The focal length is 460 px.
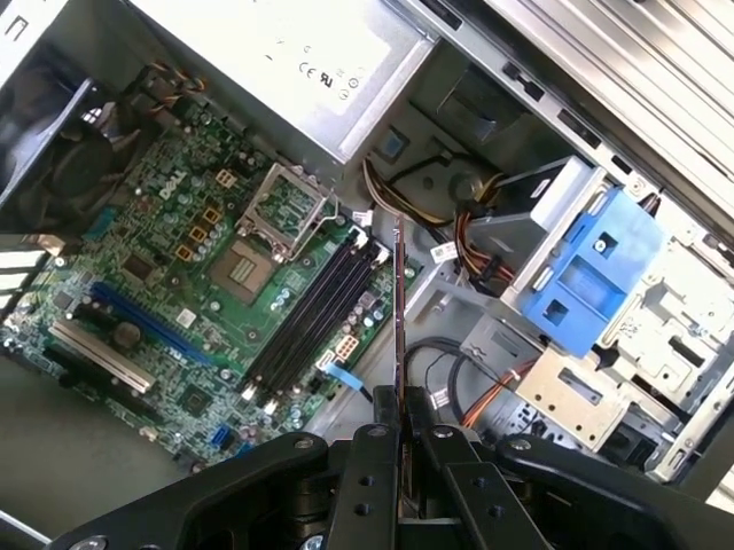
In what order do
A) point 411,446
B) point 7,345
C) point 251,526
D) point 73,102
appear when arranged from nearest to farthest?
point 251,526 → point 411,446 → point 73,102 → point 7,345

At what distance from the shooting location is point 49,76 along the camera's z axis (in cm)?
21.6

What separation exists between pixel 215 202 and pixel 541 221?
249 millimetres

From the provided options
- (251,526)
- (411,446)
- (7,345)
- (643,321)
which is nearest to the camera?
(251,526)

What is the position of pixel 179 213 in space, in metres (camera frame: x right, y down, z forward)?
(-0.150, -0.053, 0.359)

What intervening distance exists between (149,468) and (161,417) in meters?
0.039

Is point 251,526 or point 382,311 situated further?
point 382,311

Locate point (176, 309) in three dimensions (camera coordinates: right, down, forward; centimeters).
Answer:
(-15.5, 2.4, 36.6)

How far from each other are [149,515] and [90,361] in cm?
33.6

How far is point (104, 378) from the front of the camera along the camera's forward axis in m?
0.359

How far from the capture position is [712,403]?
0.250 meters

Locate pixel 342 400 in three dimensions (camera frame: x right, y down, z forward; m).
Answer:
(-0.023, 0.106, 0.399)

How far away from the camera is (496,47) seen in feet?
0.726

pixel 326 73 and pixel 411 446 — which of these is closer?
pixel 411 446

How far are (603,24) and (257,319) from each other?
30.8cm

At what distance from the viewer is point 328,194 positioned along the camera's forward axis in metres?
0.345

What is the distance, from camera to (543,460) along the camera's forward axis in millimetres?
103

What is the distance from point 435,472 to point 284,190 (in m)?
0.300

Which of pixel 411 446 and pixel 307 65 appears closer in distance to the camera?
pixel 411 446

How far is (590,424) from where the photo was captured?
0.249 meters

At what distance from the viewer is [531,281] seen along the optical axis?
0.240m

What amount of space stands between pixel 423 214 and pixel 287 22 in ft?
0.637

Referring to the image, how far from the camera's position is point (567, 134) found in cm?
22.9
